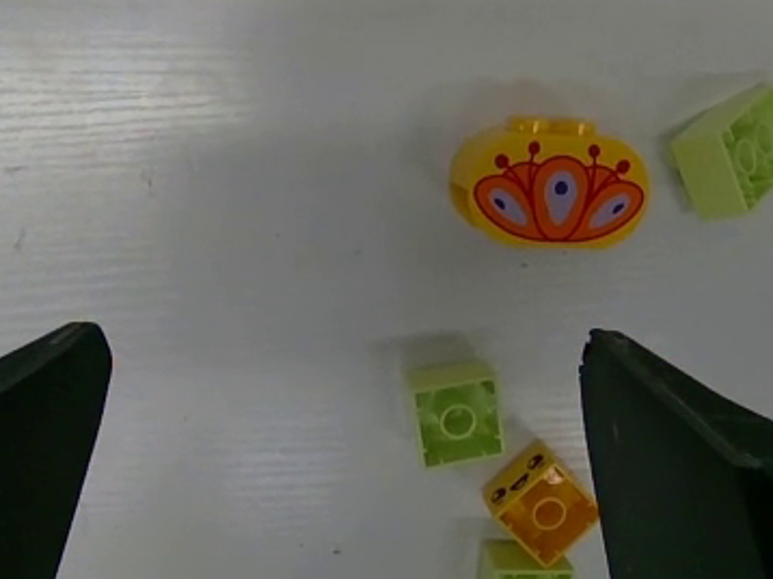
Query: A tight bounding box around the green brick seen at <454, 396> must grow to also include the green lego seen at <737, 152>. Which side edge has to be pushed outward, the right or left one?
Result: right
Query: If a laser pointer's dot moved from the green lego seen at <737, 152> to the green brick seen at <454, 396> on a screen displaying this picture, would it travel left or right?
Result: left
